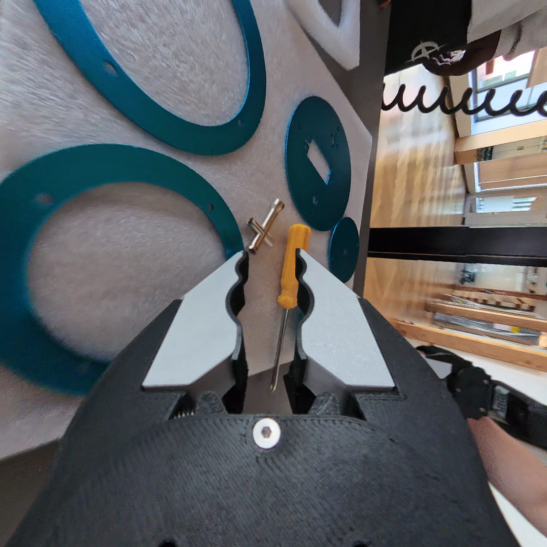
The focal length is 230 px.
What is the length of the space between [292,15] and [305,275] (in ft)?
0.663

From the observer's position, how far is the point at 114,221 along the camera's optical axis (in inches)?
3.99

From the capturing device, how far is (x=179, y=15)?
0.113m

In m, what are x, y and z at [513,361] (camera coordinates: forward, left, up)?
(2.596, -2.712, -1.001)

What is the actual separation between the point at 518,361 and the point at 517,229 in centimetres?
320.2

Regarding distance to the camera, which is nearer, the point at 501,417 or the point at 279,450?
the point at 279,450

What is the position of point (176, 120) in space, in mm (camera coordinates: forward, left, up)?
(115, 49, 77)

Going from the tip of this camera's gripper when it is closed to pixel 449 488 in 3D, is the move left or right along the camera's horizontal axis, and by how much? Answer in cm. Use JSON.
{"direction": "right", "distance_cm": 3.5}

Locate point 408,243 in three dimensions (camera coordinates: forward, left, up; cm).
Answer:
(64.5, -37.9, 8.5)

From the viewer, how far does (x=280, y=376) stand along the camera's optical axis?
0.691 ft

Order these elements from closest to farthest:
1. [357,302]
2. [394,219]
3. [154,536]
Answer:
[154,536] → [357,302] → [394,219]

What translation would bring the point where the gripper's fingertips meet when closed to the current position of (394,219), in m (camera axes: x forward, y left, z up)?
(2.595, -1.445, 0.632)

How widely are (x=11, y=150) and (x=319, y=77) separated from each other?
0.227 m

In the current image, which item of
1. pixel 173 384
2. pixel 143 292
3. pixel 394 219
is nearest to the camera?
pixel 173 384

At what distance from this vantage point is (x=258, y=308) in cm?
17.7

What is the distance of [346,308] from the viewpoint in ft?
0.293

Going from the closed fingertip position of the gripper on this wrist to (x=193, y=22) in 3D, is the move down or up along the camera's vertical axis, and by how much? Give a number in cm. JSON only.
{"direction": "up", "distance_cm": 11.6}

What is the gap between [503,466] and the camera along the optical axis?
1.167ft

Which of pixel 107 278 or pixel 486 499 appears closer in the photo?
pixel 486 499

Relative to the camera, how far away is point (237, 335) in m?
0.078

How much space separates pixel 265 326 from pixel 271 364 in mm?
37

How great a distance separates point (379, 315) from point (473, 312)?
5.927 m

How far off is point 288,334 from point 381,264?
8.694 feet

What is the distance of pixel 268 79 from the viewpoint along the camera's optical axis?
0.162m

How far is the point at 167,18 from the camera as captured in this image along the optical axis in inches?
4.31

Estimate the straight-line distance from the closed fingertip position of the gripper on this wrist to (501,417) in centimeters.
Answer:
39.9

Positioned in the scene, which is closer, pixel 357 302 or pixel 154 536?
pixel 154 536
